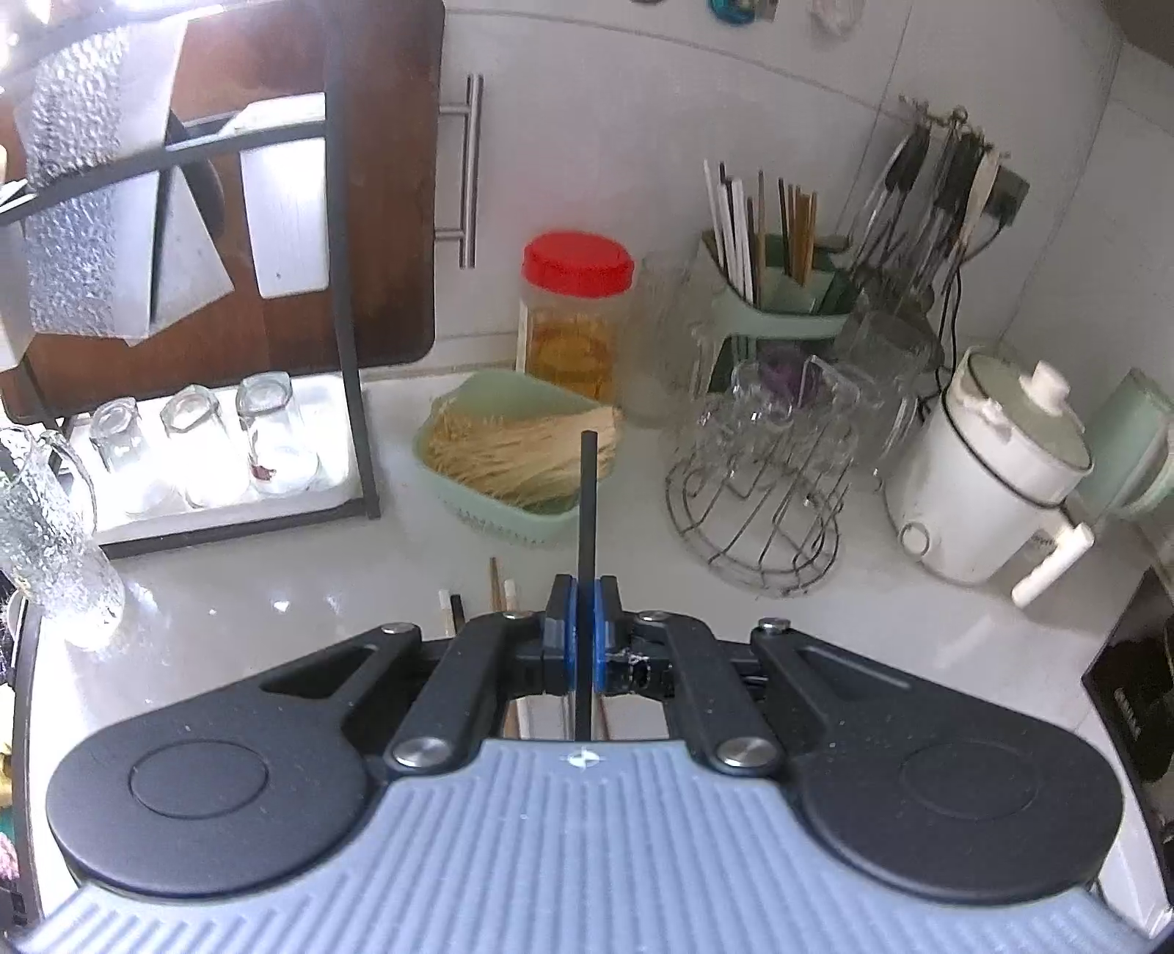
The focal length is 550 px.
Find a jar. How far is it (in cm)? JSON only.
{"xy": [577, 276], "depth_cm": 40.6}
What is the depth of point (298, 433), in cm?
39.0
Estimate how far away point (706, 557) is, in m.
0.435
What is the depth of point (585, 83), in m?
0.369
